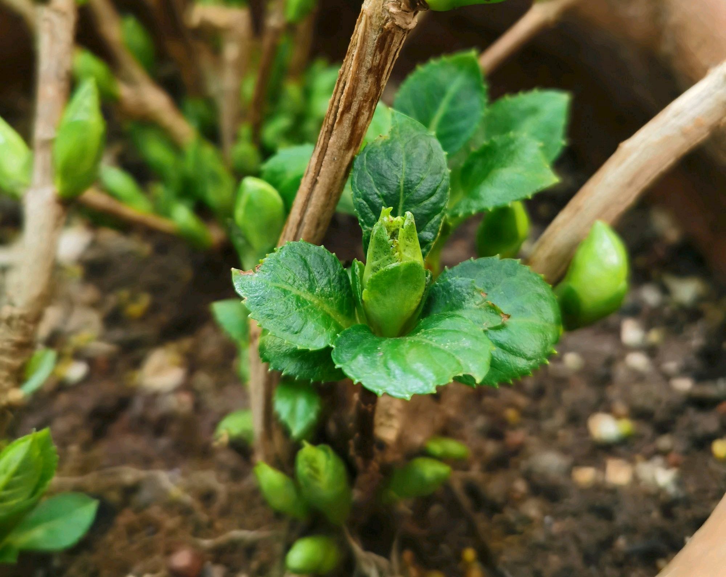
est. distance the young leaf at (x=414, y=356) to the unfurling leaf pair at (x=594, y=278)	0.054 m
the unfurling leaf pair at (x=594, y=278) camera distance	0.188 m
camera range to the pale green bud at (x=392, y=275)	0.154 m
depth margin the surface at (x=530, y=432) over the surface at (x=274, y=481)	0.053 m
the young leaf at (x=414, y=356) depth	0.151 m
